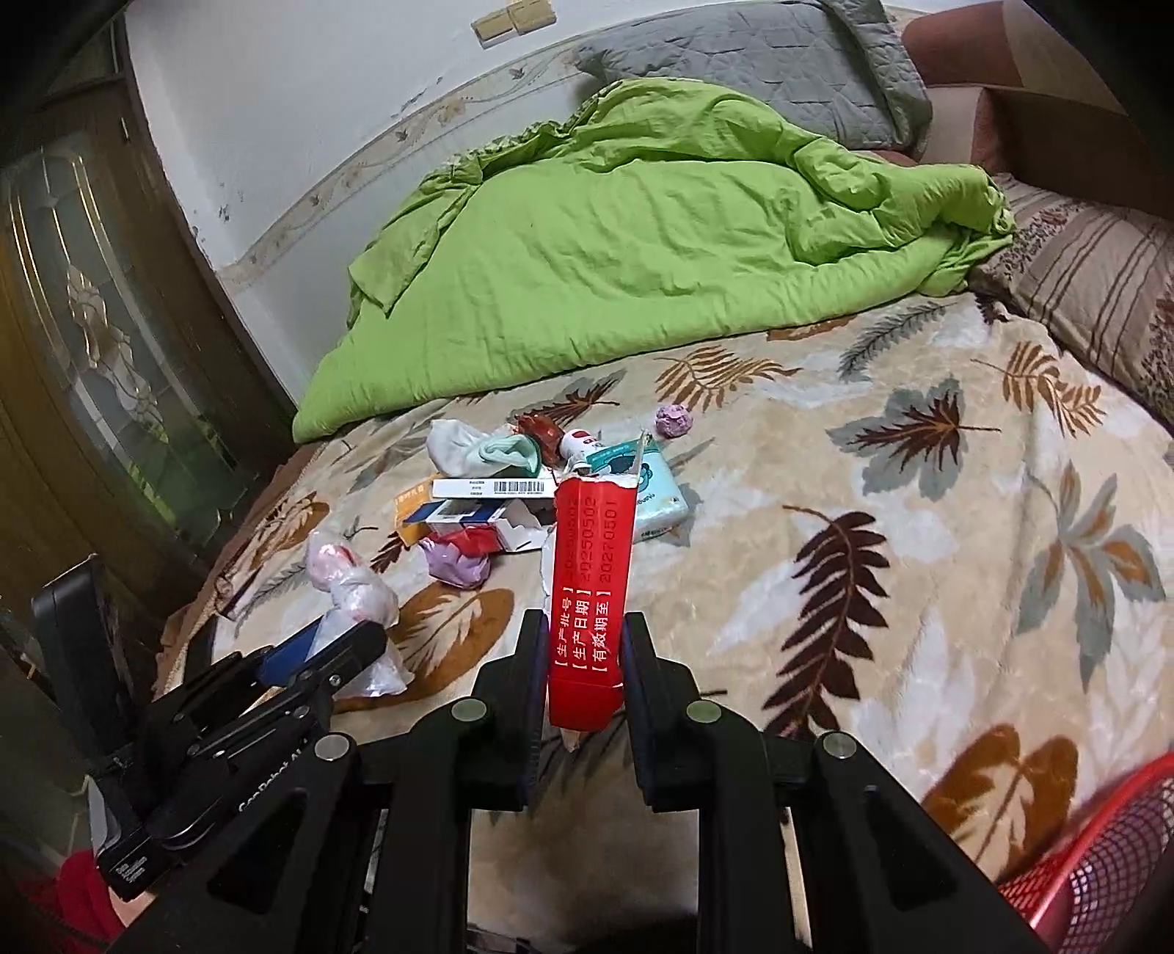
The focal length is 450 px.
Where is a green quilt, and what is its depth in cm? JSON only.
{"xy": [670, 216], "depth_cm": 54.7}
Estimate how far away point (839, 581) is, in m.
0.216
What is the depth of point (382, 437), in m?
0.638
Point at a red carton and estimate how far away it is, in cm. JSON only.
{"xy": [596, 508], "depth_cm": 10.8}
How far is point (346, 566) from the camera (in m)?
0.213
